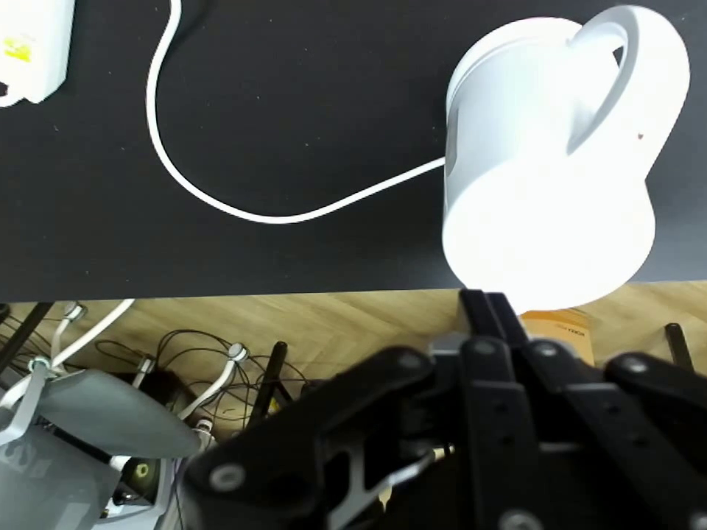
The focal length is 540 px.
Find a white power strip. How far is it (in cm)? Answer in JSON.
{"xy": [28, 47], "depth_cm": 44.1}
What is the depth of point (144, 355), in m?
2.40
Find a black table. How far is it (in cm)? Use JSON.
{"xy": [282, 132], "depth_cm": 51.1}
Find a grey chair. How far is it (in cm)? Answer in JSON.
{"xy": [62, 457], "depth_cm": 197.2}
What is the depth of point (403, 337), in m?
2.04
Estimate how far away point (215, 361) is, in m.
2.34
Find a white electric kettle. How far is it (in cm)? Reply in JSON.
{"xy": [551, 173], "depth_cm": 29.1}
